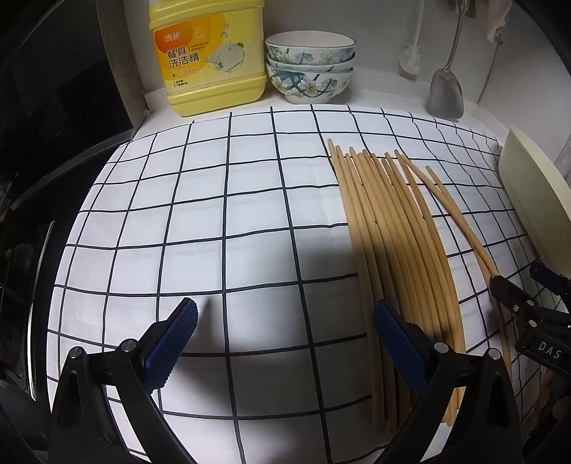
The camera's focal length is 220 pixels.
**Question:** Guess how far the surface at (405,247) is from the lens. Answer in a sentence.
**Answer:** Measured from the camera, the surface at (405,247) is 14.2 cm away.

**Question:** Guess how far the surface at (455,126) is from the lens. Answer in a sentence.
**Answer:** Measured from the camera, the surface at (455,126) is 23.3 cm away.

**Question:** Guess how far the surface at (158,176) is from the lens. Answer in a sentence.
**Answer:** Measured from the camera, the surface at (158,176) is 18.1 cm away.

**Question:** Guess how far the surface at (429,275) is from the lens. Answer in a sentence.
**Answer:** Measured from the camera, the surface at (429,275) is 13.1 cm away.

